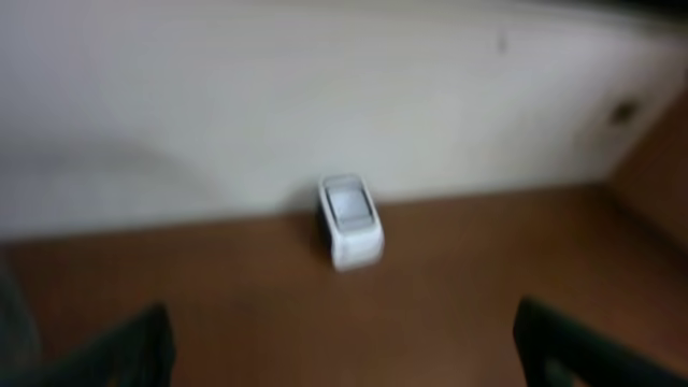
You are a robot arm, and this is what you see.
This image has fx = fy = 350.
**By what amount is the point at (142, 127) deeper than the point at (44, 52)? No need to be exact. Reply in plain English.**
From the viewpoint, the point at (142, 127) is farther than the point at (44, 52) by approximately 9cm.

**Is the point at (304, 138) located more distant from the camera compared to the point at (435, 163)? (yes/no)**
no

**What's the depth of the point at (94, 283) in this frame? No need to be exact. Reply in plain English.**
The point at (94, 283) has a depth from the camera of 49cm.

